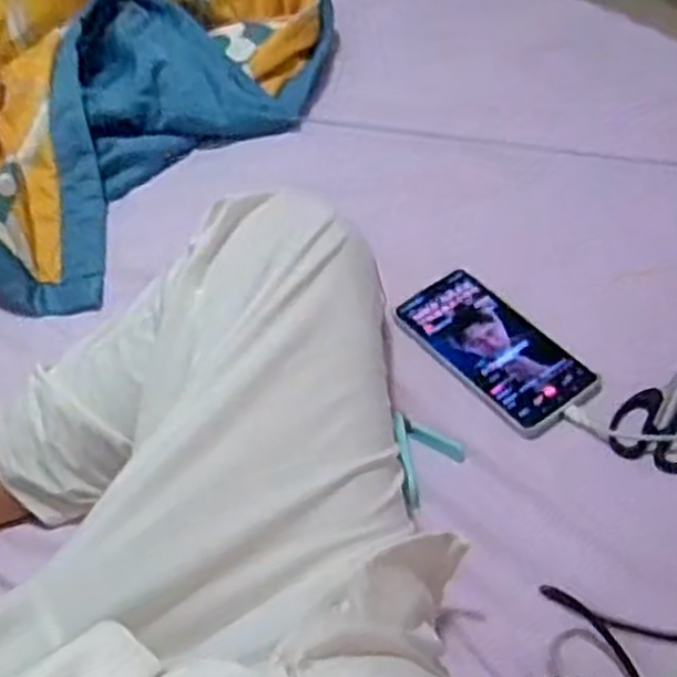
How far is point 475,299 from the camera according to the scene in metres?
0.686

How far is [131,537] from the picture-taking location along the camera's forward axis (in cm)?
42.1

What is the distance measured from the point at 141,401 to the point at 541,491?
0.910 ft

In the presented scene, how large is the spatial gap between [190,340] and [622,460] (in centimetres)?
30.7

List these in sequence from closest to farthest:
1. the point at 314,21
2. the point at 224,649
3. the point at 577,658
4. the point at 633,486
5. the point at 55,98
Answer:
the point at 224,649
the point at 577,658
the point at 633,486
the point at 55,98
the point at 314,21

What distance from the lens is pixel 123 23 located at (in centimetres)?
87.2

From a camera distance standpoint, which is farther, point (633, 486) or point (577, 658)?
point (633, 486)

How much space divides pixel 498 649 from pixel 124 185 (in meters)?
0.577

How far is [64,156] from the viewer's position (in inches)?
32.69

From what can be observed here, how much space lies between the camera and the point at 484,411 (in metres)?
0.610

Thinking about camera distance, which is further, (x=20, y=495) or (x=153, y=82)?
(x=153, y=82)

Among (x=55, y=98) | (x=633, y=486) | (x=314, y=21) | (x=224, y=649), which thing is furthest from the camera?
(x=314, y=21)

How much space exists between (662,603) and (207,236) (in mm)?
379

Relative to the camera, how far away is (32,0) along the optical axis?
931mm

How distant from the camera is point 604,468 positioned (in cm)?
57.3

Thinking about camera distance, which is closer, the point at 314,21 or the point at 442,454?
the point at 442,454

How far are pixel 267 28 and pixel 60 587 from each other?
69.5cm

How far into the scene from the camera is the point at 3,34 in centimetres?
94.9

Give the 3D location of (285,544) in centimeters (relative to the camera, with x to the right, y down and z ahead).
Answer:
(-2.8, 11.4, 45.5)

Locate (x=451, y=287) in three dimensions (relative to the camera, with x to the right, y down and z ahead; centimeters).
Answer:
(9.5, -3.9, 69.7)

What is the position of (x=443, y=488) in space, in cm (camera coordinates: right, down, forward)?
(7.4, 10.5, 57.2)

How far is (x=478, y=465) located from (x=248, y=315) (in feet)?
0.617

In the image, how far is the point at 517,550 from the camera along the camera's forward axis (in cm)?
53.0
